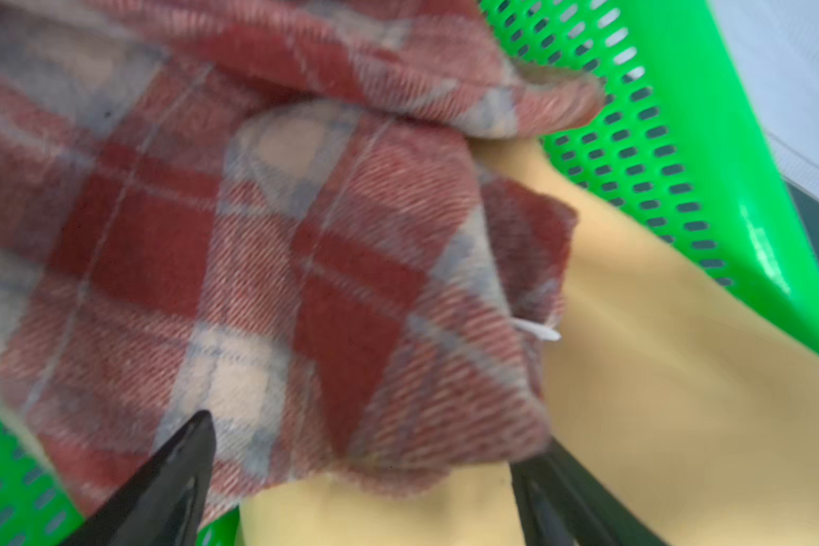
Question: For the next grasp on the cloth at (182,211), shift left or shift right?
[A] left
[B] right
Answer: A

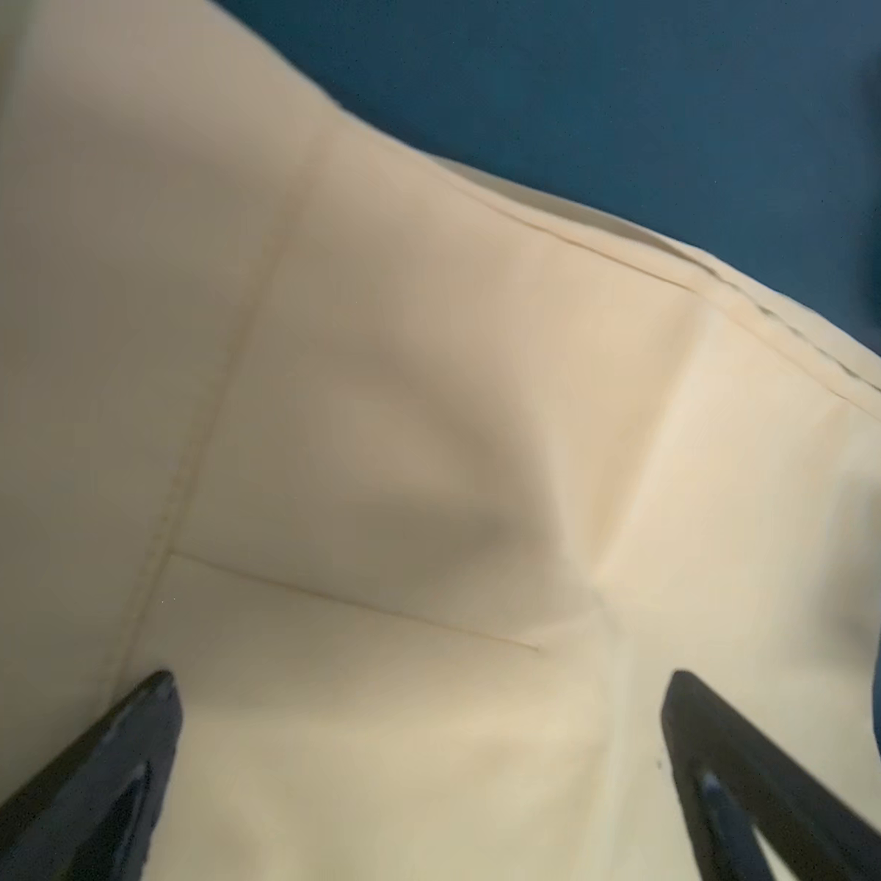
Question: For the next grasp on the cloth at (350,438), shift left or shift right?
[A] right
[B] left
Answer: B

